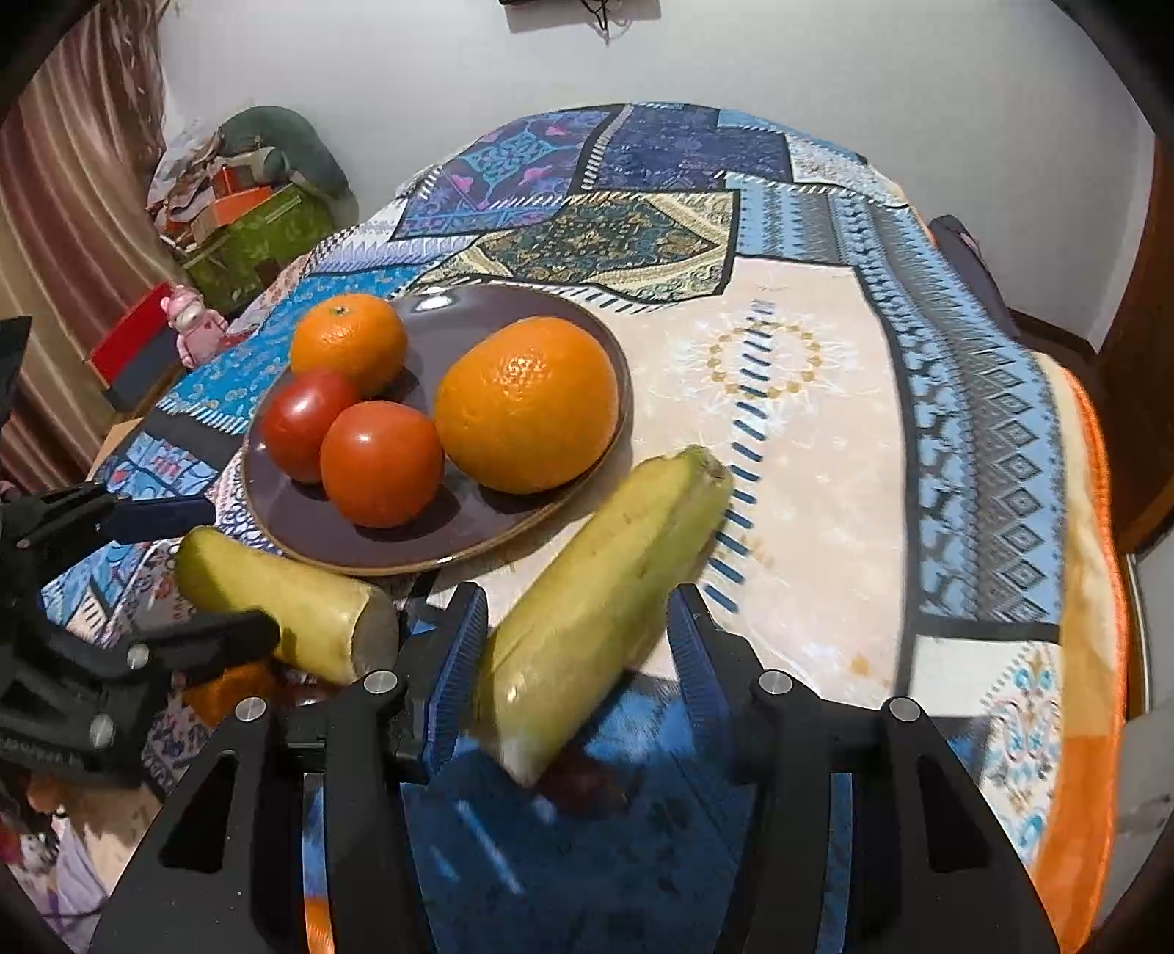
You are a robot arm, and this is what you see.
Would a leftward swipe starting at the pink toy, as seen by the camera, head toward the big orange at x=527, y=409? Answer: no
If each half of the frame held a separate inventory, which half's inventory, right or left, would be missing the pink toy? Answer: right
